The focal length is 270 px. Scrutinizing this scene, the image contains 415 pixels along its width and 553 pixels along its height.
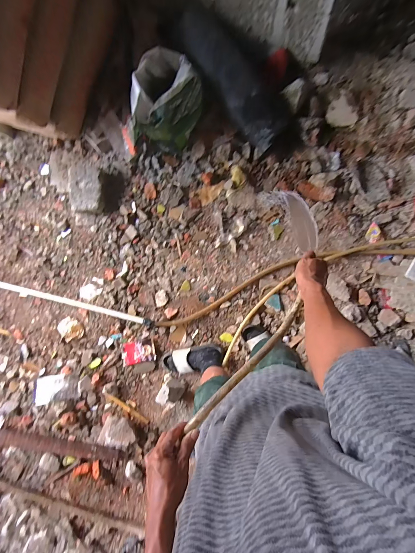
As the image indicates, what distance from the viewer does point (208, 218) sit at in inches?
48.88

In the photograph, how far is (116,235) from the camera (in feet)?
4.221

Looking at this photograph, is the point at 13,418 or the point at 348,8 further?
the point at 13,418

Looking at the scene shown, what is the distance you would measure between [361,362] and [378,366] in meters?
0.017

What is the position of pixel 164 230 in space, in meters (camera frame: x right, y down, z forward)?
(-0.201, -0.217, 1.271)

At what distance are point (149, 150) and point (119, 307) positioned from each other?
753mm

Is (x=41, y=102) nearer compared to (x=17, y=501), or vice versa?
(x=41, y=102)

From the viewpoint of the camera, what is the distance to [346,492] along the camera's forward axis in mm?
188

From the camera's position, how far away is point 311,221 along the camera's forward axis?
0.704 metres

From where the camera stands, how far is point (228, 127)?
1.216 metres

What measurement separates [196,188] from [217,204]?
0.400ft

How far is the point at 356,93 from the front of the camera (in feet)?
3.841

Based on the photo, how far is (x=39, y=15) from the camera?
925 millimetres

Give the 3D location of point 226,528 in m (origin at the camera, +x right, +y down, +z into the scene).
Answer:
(0.018, 0.239, 0.256)

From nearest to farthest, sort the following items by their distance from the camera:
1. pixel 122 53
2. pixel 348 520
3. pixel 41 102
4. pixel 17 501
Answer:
pixel 348 520 → pixel 41 102 → pixel 122 53 → pixel 17 501

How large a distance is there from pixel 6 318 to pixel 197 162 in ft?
4.059

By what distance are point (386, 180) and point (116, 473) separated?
1.789 m

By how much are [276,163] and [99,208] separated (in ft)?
2.781

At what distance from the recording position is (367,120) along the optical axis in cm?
117.1

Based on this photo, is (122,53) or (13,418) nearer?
(122,53)

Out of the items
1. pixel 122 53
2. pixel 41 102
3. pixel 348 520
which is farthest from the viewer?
pixel 122 53

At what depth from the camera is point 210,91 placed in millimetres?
1158

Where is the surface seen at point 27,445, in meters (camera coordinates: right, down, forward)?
(-0.868, 0.817, 1.305)
